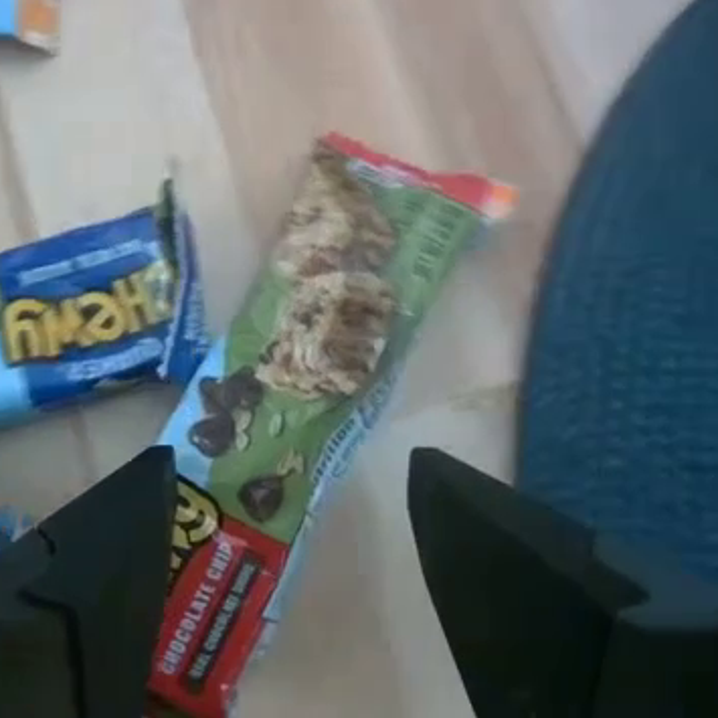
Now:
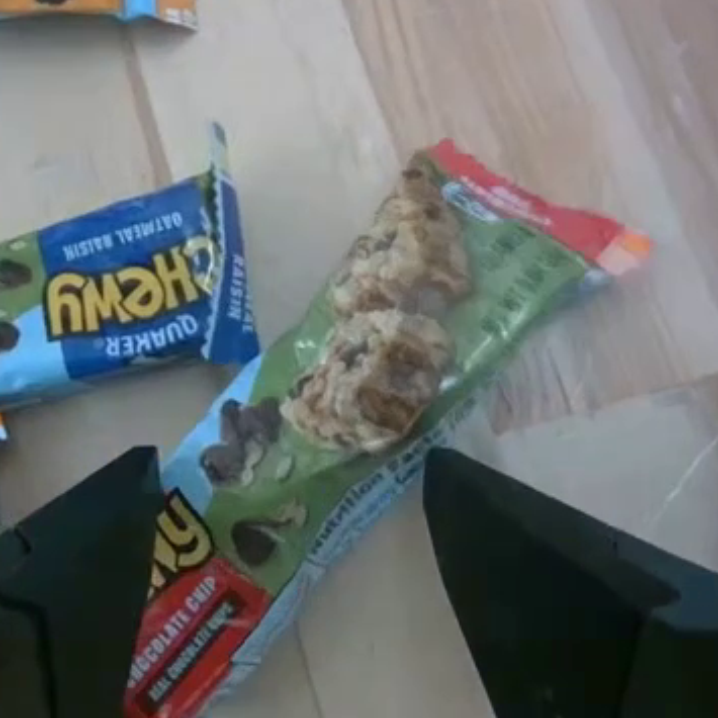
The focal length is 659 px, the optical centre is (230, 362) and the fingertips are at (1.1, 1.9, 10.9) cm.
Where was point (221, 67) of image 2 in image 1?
[76, 87]
